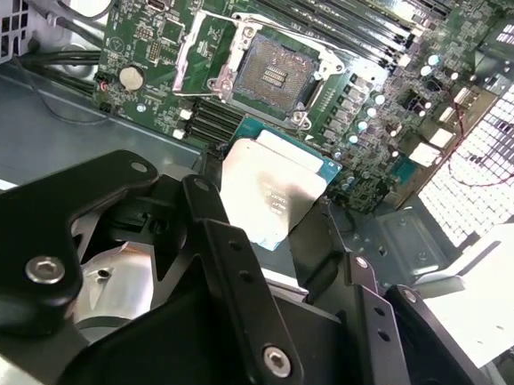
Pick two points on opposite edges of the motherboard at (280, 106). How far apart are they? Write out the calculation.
Physical span ≈ 32.5 cm
Edges: (99, 106), (469, 106)
Span in the image = 469 - 99 = 370 px
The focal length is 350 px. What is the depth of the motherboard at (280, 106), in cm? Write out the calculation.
Distance = focal length × physical span / span in the image = 350 × 32.5 / 370 = 30.7 cm
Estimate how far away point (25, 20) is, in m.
0.285
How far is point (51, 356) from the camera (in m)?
0.061
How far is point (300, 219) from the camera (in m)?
0.152
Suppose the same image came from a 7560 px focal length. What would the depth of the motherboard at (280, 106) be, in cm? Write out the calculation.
Distance = focal length × physical span / span in the image = 7560 × 32.5 / 370 = 664.1 cm
